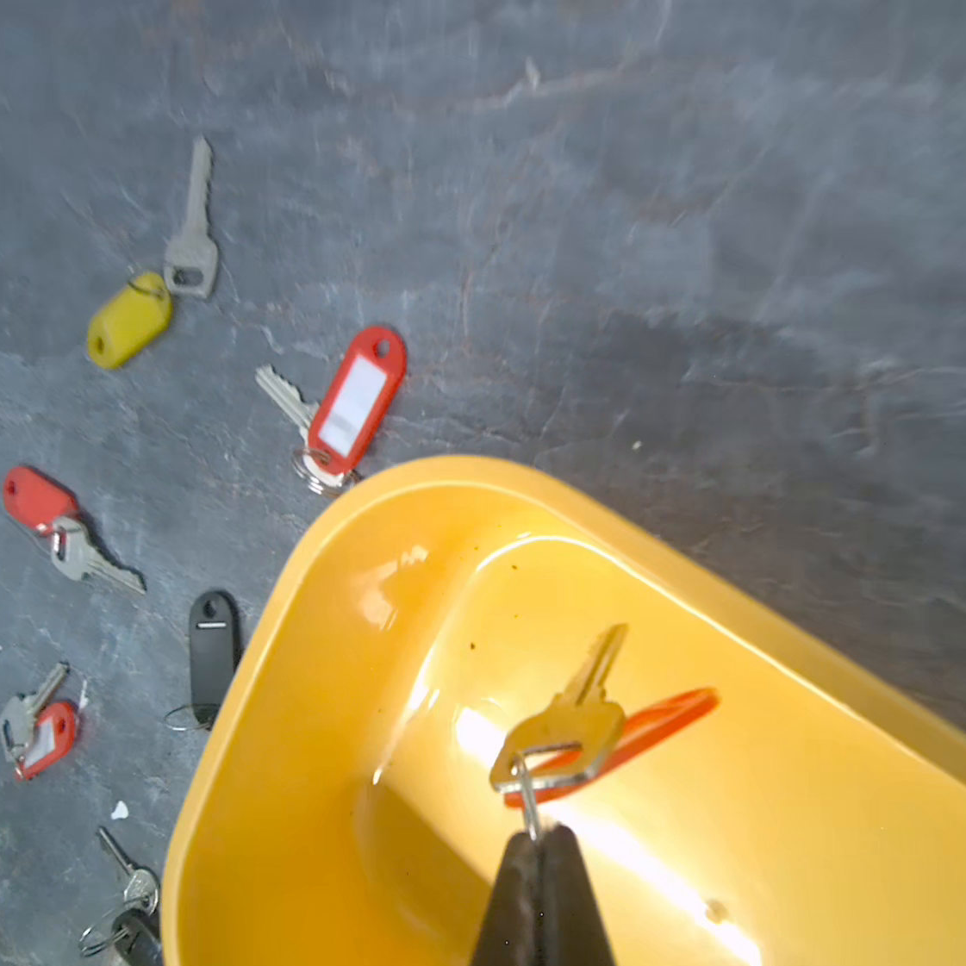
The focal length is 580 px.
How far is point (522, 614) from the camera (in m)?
0.174
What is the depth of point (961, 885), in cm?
13.8
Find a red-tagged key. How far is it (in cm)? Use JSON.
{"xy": [370, 375], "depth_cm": 19.1}
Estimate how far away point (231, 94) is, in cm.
20.9
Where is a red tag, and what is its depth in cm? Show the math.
Pixel: (59, 719)
Endpoints: (37, 775), (68, 702)
Span in the image = sqrt((68 - 37)**2 + (775 - 702)**2) = 79 px
Actual span ~ 3.6 cm
Distance from the camera = focal length * actual span / span in the image = 580 * 3.6 / 79 = 26.4 cm
